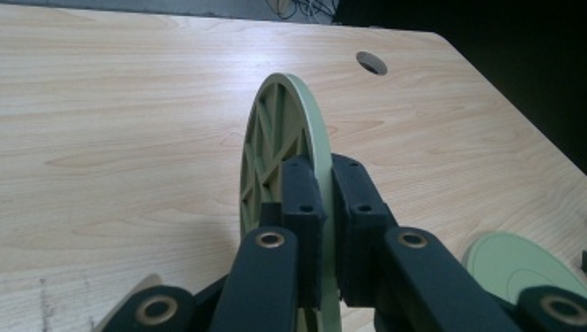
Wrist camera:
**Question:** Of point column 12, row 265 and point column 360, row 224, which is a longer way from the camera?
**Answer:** point column 12, row 265

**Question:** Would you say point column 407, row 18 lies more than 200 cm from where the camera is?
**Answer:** No

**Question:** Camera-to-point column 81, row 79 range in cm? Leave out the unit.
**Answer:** 28.1

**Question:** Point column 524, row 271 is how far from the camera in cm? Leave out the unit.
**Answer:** 32.8

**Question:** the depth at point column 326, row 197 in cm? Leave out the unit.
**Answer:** 9.6

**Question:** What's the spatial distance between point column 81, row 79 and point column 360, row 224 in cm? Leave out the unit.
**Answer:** 29.1

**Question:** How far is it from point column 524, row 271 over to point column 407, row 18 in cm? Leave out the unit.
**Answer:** 127.1

